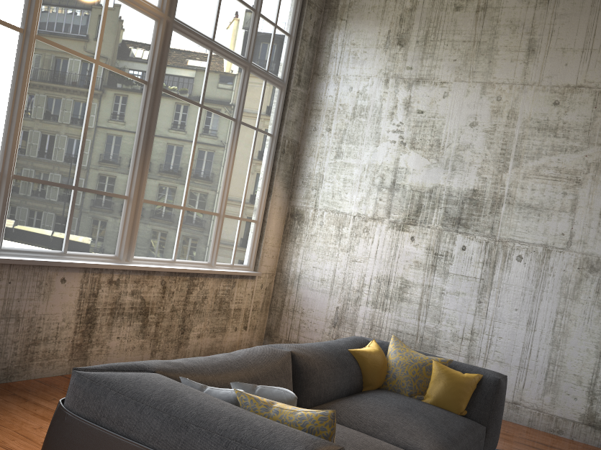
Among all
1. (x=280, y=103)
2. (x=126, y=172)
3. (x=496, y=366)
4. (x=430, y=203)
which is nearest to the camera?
(x=126, y=172)

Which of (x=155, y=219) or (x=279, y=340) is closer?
(x=155, y=219)

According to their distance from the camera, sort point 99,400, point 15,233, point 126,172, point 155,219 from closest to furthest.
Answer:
point 99,400, point 15,233, point 126,172, point 155,219

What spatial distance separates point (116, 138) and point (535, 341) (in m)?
4.53

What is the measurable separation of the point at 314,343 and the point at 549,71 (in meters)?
4.24

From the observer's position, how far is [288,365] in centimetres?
366

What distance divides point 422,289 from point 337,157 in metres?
1.91

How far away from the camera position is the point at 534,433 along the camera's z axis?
6.16m

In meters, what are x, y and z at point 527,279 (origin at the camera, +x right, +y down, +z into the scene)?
(2.36, 0.57, 6.55)

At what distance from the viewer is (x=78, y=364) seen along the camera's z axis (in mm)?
5502

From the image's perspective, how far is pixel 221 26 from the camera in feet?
21.6

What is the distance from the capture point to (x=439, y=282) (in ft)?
23.0

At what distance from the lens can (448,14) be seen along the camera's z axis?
7.28 metres

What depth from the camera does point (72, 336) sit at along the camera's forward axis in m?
5.41

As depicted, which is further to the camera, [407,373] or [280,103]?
[280,103]

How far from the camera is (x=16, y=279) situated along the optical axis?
16.0 feet

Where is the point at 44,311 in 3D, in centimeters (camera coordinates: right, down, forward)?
(-204, 69, 513)

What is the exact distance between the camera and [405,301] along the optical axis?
7177 mm

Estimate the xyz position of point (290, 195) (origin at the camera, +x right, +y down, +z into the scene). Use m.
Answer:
(-0.12, -0.36, 8.06)

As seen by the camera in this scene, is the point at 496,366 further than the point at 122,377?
Yes

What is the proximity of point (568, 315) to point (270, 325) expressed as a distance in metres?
3.55

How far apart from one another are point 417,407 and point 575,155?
3.74 meters

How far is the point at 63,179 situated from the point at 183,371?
9.27 feet
